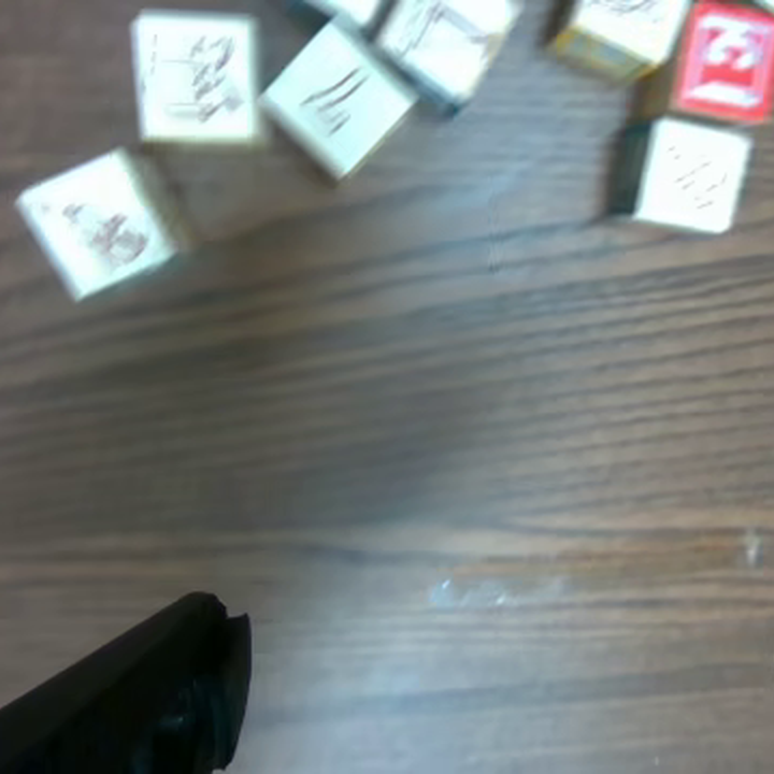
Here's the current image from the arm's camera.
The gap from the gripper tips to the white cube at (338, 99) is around 15 cm.
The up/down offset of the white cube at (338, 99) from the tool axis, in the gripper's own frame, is 6 cm up.
